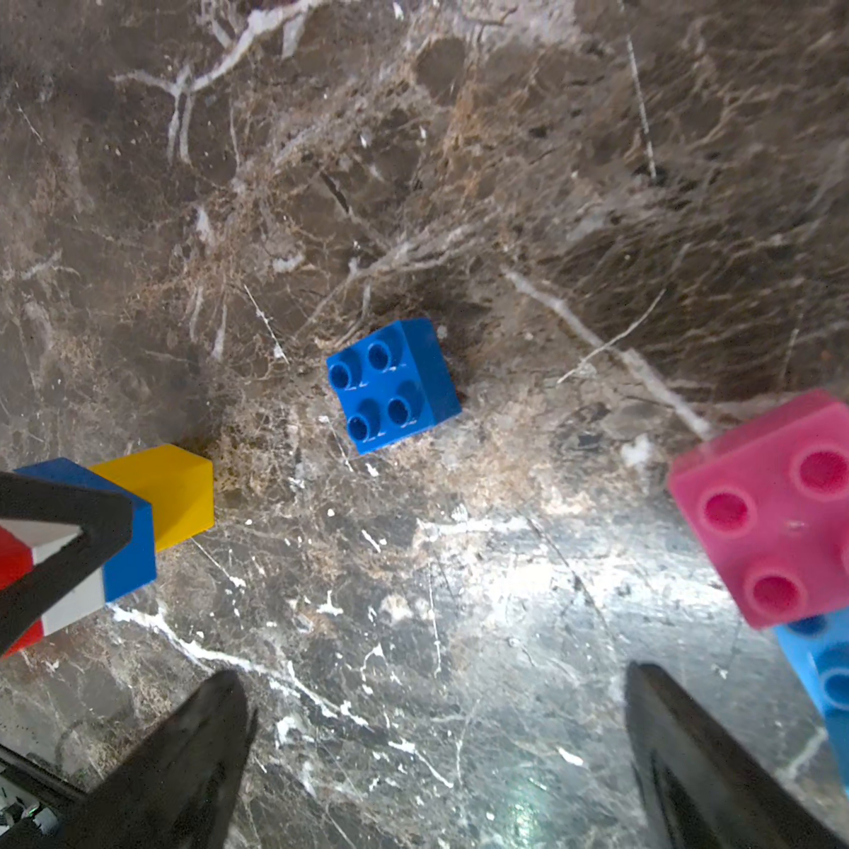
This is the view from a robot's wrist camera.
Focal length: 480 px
the red lego block at column 804, row 523 lateral side relative to the gripper - right
the studded blue brick at column 389, row 376 lateral offset from jaws - left by 0.6 inches
Vertical direction from the tool axis to the red lego block at column 804, row 523 in wrist view - up
up/down move to align with the studded blue brick at column 389, row 376 (tool frame) - up by 1.4 inches
